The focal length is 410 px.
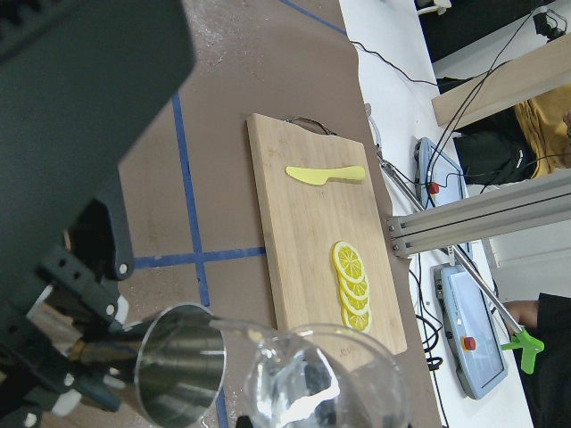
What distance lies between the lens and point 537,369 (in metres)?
1.336

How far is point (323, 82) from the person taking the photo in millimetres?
675

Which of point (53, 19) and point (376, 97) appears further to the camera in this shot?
point (376, 97)

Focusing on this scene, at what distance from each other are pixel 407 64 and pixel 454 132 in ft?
1.114

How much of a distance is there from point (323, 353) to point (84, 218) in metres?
0.126

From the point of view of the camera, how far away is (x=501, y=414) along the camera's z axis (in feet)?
3.398

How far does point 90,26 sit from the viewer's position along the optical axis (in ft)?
0.230

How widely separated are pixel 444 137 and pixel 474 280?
1.521 feet

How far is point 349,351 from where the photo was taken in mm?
148

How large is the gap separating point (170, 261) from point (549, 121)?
1503 millimetres

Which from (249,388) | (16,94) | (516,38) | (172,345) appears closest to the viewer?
(16,94)

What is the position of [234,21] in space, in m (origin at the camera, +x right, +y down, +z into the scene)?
(-0.071, -0.258, 0.557)

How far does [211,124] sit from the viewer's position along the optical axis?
0.479 m

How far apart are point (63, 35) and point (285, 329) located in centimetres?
42.3

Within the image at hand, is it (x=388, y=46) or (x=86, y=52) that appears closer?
(x=86, y=52)

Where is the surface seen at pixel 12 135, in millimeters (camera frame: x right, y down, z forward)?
(-41, -11, 61)

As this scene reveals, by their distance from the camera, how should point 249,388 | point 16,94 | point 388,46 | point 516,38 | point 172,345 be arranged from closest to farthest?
point 16,94 < point 249,388 < point 172,345 < point 388,46 < point 516,38

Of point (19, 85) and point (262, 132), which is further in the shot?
point (262, 132)

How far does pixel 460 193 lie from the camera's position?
1.157 meters

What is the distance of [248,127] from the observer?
0.515m

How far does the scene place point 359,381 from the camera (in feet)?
0.417

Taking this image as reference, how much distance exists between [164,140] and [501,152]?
4.315 ft

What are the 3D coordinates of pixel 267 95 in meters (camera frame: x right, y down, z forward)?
(-0.027, -0.160, 0.565)
